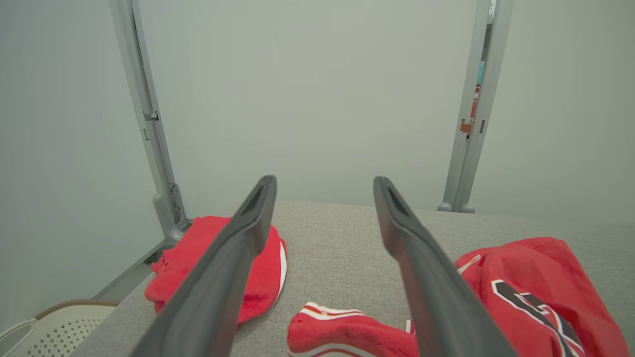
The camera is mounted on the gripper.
Q: From the camera, how far is the surface at (x=550, y=20), in cm? A rough figure will do.
A: Somewhere near 53 cm.
Q: From the camera, how far is the surface at (x=72, y=74), in cm? A rough figure will do.
A: Somewhere near 52 cm.
Q: From the camera, how far is the surface at (x=200, y=168), in cm? A rough figure will do.
A: Somewhere near 86 cm.
Q: From the camera, how far is the surface at (x=531, y=234), in cm? A rough figure will do.
A: Somewhere near 38 cm.
Q: From the camera, how far is the surface at (x=100, y=326), in cm? A rough figure will do.
A: Somewhere near 26 cm.
Q: From the camera, how far is the surface at (x=382, y=147), in cm? A rough figure will do.
A: Somewhere near 71 cm.
